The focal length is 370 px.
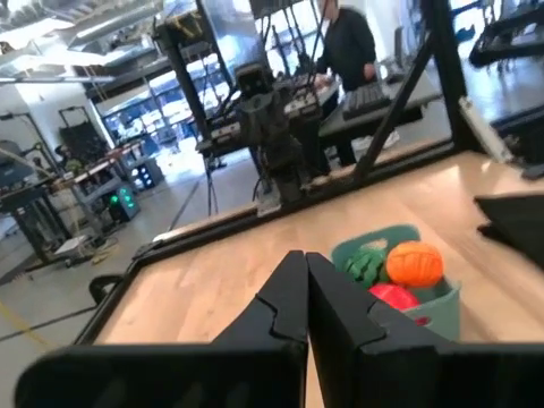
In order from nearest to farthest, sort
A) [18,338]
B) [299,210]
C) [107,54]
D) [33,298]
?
1. [299,210]
2. [18,338]
3. [33,298]
4. [107,54]

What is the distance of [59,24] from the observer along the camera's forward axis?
14.757ft

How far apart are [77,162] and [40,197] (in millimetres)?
663

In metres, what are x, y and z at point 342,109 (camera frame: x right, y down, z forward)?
(0.232, -0.309, 1.200)

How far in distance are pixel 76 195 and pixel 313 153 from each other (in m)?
3.52

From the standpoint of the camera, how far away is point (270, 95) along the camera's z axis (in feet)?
1.85

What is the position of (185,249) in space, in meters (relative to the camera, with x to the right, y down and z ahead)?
(-0.184, 0.098, 0.780)

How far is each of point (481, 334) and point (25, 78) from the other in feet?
18.87

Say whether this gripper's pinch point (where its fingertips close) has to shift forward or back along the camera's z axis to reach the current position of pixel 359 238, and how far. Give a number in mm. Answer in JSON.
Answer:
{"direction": "forward", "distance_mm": 328}

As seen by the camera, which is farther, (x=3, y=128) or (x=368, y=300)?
(x=3, y=128)

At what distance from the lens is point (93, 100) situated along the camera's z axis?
196.47 inches

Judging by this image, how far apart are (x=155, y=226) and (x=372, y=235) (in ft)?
11.44

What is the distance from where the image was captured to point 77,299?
2.90 meters

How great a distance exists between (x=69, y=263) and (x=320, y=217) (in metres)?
3.86

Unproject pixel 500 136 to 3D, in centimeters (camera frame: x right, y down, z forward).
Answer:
(44.7, -13.2, 71.0)

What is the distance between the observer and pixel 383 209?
62.0cm

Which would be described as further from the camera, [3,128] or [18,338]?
[3,128]

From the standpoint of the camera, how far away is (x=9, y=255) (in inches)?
180.09

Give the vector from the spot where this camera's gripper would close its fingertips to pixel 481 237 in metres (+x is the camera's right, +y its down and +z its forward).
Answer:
(0.247, 0.021, 0.338)

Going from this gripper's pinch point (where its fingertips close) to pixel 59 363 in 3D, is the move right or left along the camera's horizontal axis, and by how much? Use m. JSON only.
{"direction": "left", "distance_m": 0.031}

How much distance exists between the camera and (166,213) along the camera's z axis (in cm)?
399.2

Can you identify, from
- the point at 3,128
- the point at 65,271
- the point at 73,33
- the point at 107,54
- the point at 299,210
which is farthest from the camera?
the point at 107,54

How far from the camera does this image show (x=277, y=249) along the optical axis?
2.058 ft

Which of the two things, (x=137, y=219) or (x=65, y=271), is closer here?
(x=65, y=271)

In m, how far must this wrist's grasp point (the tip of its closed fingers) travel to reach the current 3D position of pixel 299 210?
0.65

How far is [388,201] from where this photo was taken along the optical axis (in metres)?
0.64

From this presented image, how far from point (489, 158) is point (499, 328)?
1.411 ft
